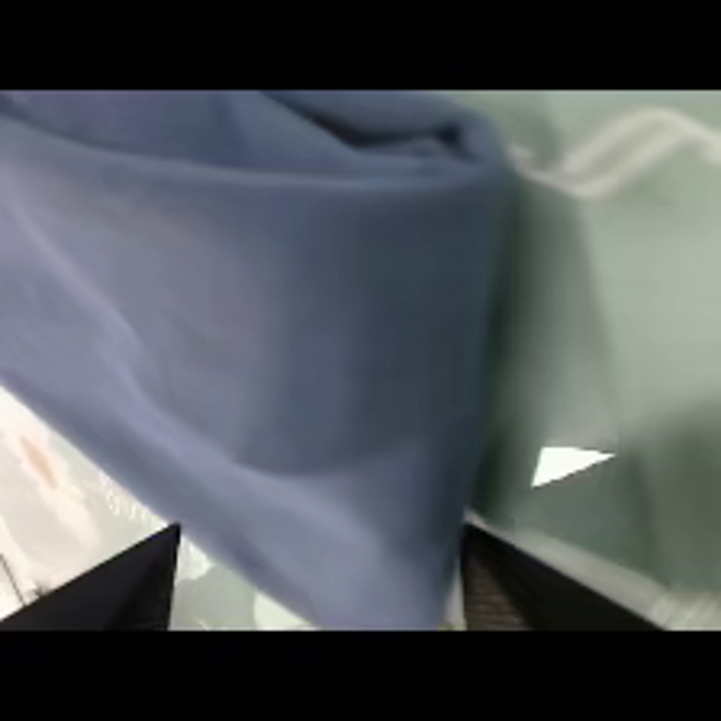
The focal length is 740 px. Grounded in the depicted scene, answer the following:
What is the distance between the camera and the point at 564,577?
15.6 centimetres

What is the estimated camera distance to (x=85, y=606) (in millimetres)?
140

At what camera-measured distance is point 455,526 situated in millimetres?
206

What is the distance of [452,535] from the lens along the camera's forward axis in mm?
208

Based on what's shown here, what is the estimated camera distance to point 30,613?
5.44 inches

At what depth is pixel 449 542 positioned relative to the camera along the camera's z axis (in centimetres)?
20.9

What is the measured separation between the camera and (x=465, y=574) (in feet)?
0.620

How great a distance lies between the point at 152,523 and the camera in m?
0.367

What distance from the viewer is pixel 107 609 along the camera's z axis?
143 millimetres
